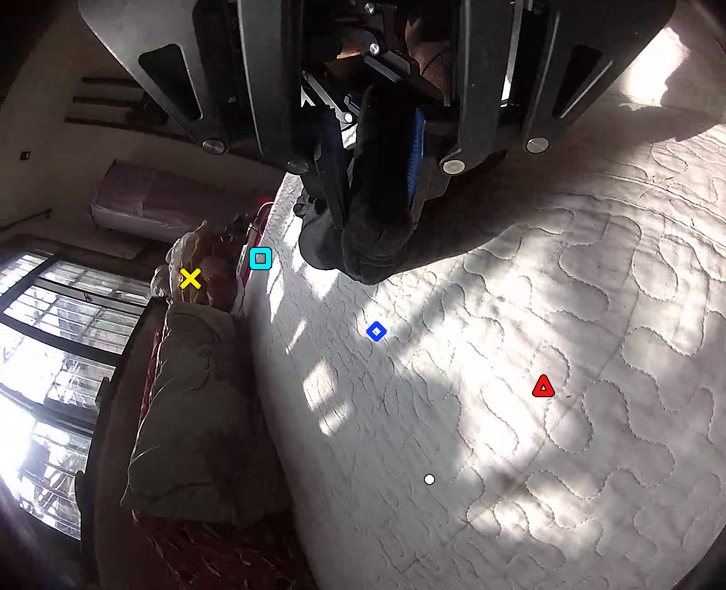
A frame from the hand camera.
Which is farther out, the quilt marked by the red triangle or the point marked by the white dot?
point marked by the white dot
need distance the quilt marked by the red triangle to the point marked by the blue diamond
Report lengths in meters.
0.128
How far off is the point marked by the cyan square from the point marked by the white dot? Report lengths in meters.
0.742
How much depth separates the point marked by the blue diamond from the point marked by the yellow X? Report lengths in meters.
0.889
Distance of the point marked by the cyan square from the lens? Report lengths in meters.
0.742
